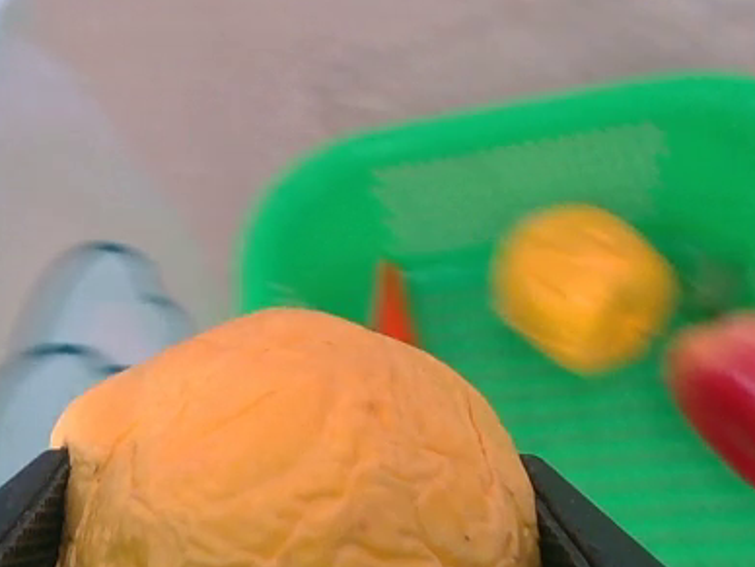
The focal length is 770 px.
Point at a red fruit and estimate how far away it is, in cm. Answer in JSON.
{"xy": [742, 371], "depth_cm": 31.1}
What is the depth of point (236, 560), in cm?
7.3
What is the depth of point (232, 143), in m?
0.52
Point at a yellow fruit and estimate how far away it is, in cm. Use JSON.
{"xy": [300, 521], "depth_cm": 7.4}
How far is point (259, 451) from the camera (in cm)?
7.9
